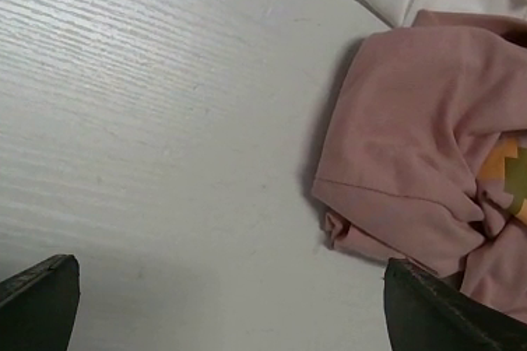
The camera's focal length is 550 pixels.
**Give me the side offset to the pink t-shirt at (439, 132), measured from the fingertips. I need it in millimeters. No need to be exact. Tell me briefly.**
Maybe 104 millimetres right.

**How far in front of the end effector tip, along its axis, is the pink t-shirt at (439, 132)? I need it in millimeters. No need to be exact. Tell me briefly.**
About 131 millimetres along the axis.

